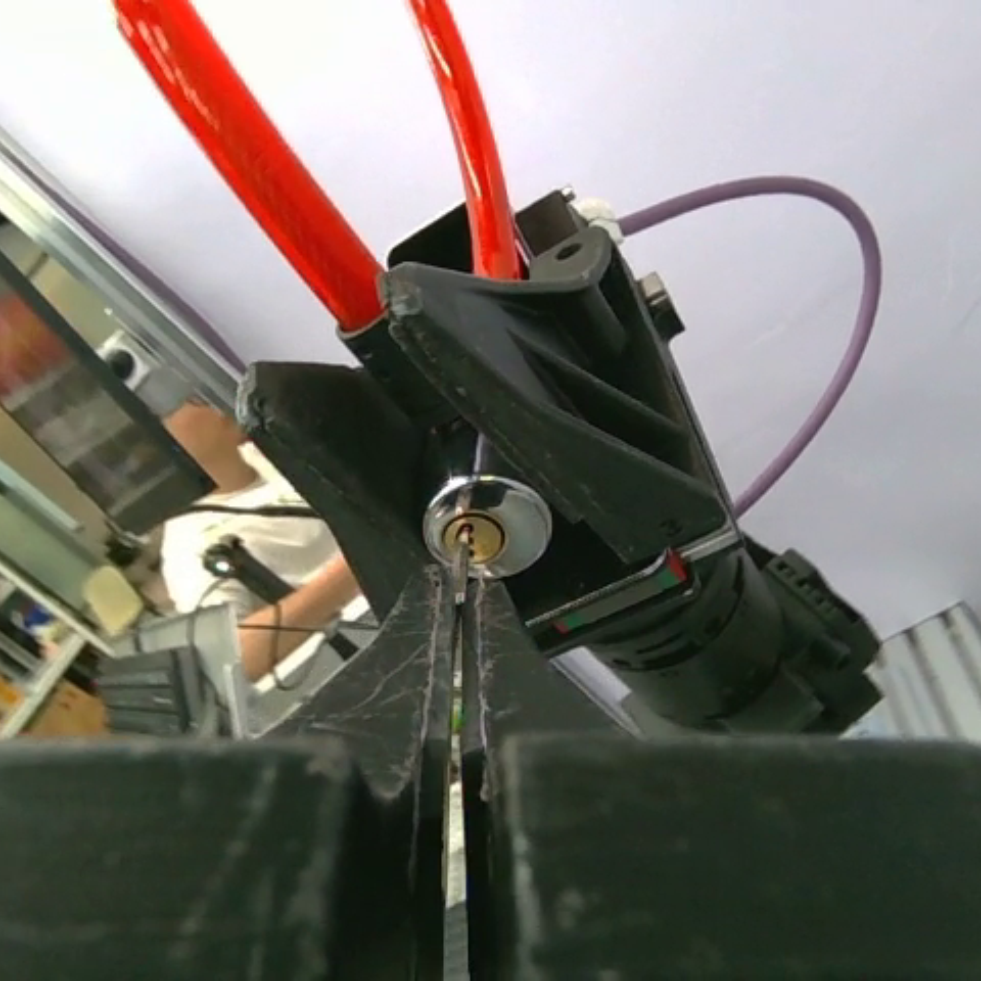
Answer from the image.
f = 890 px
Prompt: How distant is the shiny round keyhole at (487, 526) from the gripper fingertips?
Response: 0.6 in

